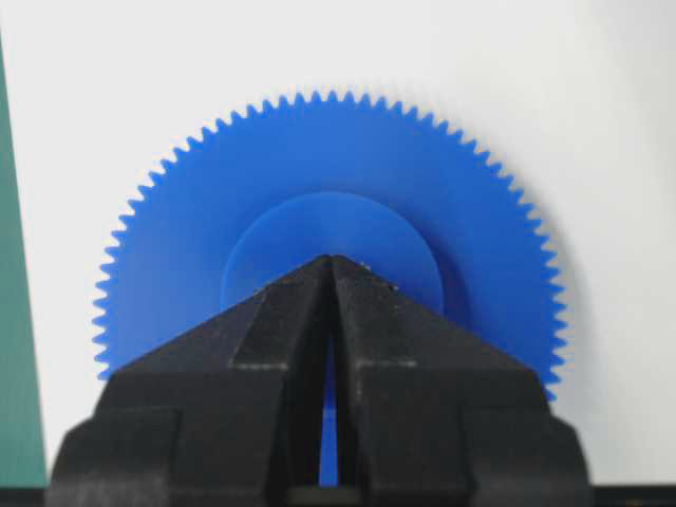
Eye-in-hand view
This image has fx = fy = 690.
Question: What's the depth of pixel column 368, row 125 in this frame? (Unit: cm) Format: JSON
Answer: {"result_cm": 17.3}

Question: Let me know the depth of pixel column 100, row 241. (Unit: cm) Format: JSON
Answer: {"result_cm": 20.7}

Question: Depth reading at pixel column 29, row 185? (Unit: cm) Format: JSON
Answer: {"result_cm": 21.2}

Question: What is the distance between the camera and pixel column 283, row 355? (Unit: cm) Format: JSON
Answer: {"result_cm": 8.7}

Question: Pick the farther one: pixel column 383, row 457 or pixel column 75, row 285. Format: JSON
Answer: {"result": "pixel column 75, row 285"}

